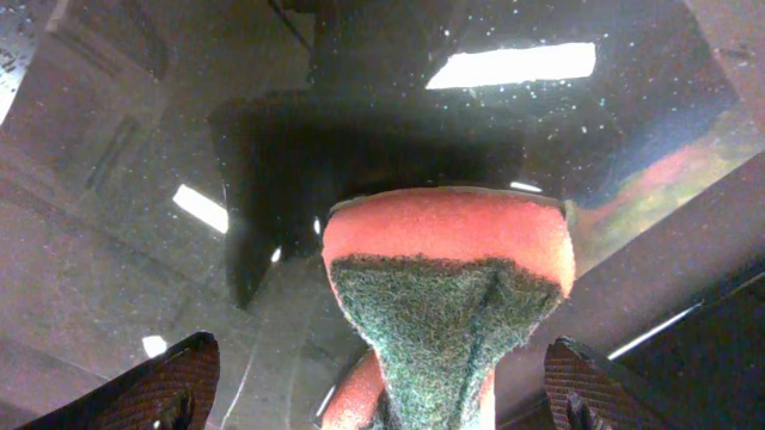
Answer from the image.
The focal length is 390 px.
Lateral offset direction of the sponge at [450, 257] relative to the TCP: left or right?
A: left B: right
B
Homework: given the wrist camera view, must the robot's hand move up or down to point directly at the sponge?
A: down B: up
B
